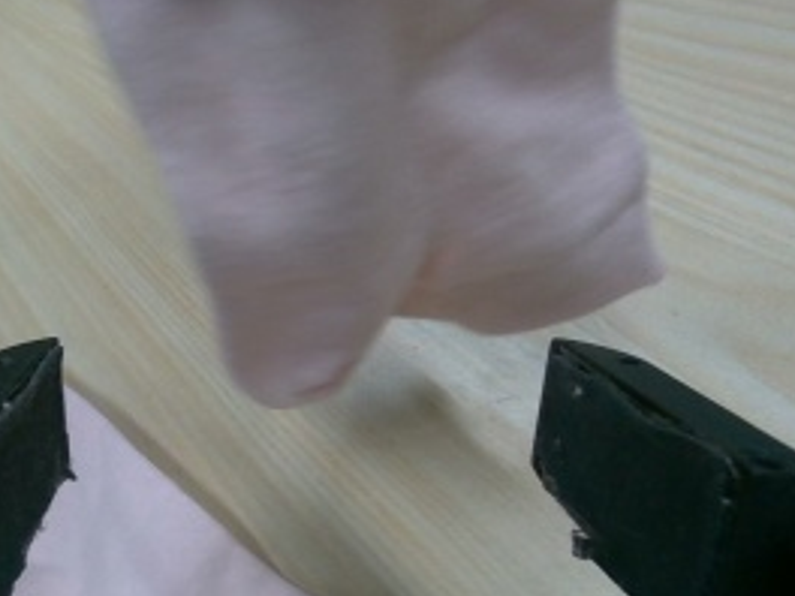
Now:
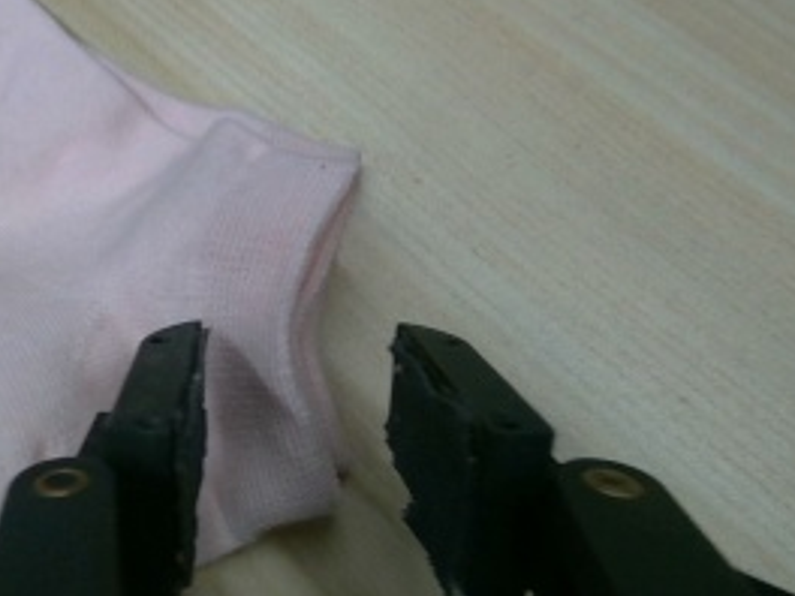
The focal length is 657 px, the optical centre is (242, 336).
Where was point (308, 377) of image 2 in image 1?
out of view
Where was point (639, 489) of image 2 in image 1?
on the gripper
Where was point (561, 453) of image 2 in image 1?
on the gripper
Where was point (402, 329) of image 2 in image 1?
on the gripper
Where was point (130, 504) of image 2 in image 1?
on the gripper
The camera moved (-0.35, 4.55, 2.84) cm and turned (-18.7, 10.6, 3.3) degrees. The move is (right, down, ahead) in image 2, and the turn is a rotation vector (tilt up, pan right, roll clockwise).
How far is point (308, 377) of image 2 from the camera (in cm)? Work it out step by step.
Same point in image 1: out of view, so can't triangulate
Depth ~ 10.0 cm
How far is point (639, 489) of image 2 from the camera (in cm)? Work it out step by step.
Same point in image 1: it moves with the camera, so can't triangulate
Depth ~ 6.7 cm
